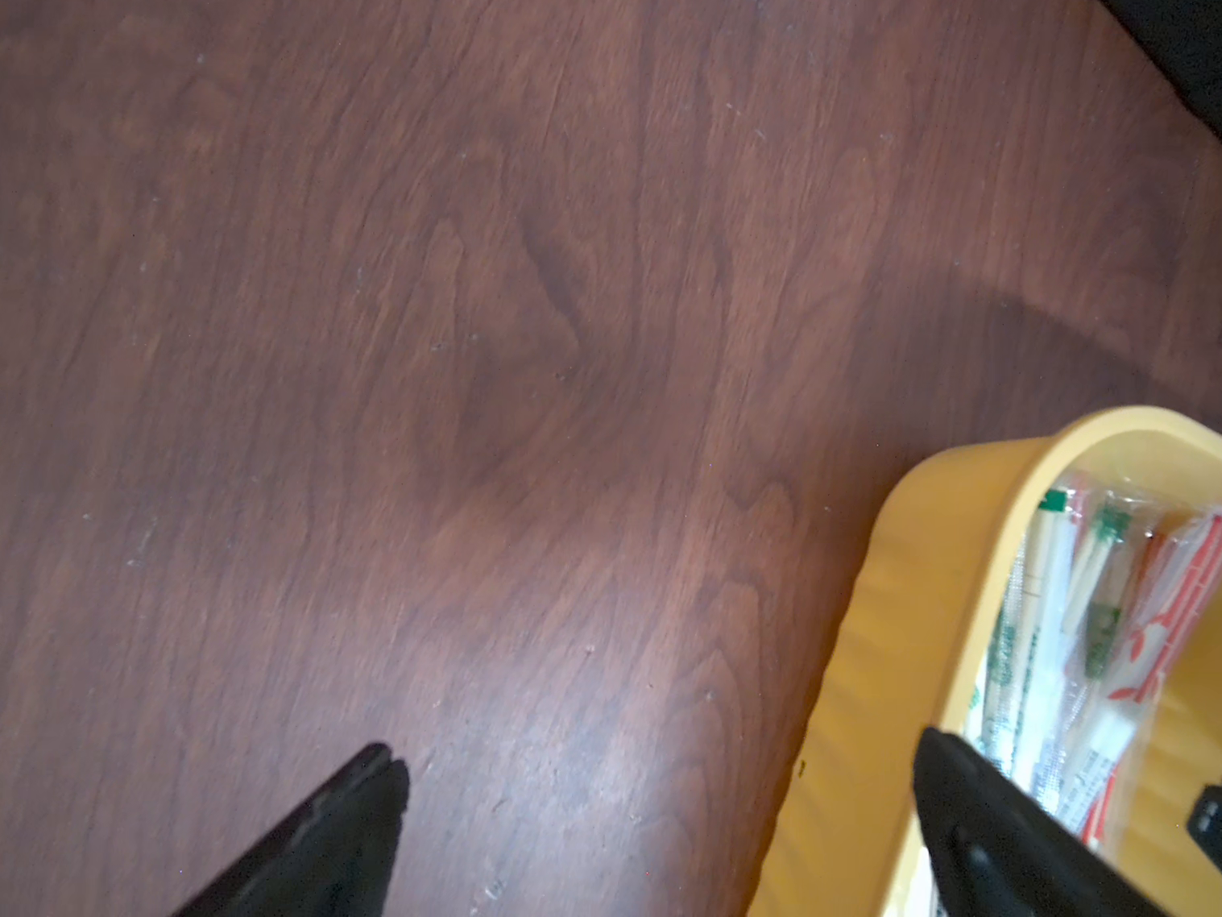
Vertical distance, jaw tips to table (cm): 7.4
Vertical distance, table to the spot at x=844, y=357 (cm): 0.0
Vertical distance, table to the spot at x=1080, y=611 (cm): 1.9
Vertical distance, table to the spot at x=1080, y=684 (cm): 1.8
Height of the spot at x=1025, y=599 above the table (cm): 2.2
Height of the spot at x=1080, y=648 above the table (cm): 1.9
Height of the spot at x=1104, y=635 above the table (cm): 1.9
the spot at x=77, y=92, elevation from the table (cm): 0.0
